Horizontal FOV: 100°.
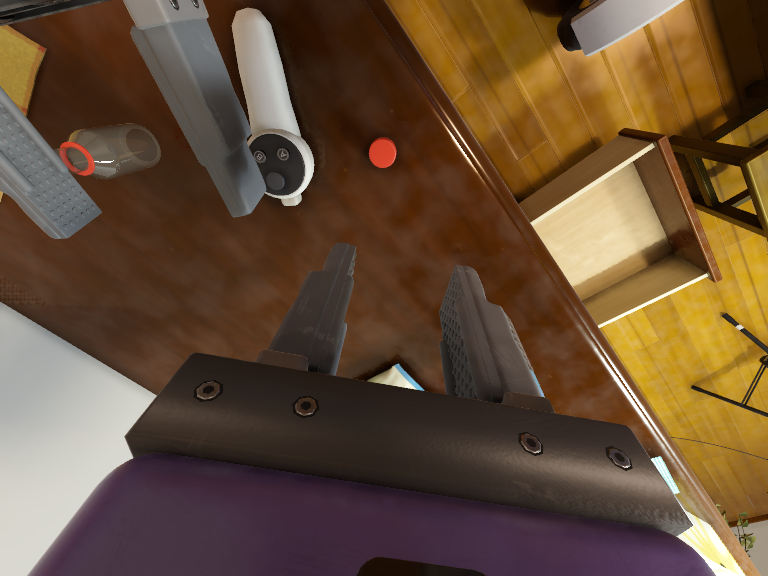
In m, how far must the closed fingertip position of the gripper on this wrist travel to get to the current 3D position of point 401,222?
0.183

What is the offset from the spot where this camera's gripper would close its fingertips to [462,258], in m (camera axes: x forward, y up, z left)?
(0.189, 0.028, -0.076)

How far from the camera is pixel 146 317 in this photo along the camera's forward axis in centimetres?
41.3

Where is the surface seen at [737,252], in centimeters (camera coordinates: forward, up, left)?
(100.6, 11.1, -110.7)

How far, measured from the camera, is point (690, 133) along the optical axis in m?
0.845

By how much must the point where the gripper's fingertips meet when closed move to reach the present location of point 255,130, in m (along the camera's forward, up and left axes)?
(0.108, 0.124, 0.112)

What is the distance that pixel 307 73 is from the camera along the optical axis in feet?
0.864

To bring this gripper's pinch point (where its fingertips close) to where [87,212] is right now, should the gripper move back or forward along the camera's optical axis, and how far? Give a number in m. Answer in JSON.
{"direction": "forward", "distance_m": 0.030}

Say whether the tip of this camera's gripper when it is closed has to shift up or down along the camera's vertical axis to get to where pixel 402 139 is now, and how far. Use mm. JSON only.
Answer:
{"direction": "up", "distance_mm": 128}

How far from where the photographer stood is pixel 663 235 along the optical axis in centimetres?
91.7

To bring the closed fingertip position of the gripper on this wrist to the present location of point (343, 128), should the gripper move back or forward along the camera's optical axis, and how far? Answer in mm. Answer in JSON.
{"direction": "forward", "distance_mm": 130}

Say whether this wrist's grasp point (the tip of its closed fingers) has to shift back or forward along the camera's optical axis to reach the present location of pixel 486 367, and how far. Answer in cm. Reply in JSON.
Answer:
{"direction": "back", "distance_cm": 6.1}

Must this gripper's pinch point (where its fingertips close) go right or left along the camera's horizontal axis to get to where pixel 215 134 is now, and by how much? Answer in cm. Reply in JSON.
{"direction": "left", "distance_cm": 7.7}

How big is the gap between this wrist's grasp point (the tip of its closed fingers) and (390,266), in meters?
0.200

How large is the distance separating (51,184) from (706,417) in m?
2.098

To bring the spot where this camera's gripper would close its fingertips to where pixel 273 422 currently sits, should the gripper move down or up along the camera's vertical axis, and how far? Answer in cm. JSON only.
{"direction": "down", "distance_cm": 2.7}

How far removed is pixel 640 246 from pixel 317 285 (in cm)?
113.8

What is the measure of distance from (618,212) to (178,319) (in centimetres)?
106.1

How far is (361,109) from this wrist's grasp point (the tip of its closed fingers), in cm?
19.4

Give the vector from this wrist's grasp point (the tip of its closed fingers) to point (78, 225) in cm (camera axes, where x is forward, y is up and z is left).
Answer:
(2.5, 3.1, 17.7)
